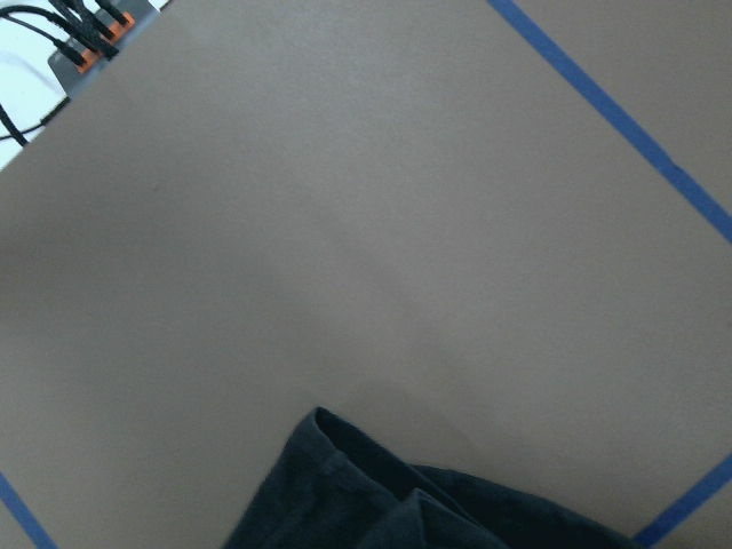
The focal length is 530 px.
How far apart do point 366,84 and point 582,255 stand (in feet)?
0.498

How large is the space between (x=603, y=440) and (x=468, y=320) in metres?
0.091

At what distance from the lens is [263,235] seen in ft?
0.978

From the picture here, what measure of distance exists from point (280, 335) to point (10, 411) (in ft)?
0.547

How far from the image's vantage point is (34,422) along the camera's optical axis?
305 mm

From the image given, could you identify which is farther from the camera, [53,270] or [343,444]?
[53,270]

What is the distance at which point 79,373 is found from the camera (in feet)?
0.997

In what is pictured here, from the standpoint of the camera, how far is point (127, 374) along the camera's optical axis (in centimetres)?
30.1

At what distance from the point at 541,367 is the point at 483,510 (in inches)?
3.07

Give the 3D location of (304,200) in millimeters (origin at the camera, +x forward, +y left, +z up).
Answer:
(297, 35, 41)

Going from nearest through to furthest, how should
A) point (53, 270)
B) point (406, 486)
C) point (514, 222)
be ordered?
point (406, 486) < point (514, 222) < point (53, 270)

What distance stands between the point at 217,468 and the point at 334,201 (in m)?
0.161

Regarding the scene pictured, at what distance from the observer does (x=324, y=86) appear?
301 millimetres

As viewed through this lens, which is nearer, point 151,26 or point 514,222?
point 514,222

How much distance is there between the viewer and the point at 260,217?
29.9cm

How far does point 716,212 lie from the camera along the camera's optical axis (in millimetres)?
275

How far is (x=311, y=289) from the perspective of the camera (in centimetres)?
29.2

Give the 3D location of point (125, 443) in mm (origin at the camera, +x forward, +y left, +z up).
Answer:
(299, 137, -96)

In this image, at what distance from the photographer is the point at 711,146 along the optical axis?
27.7cm

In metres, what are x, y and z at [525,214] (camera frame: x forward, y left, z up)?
(0.285, -0.085, 0.031)

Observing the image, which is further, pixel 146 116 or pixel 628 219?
pixel 146 116

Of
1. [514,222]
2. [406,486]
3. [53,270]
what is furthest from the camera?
[53,270]

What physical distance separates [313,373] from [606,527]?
0.168 metres
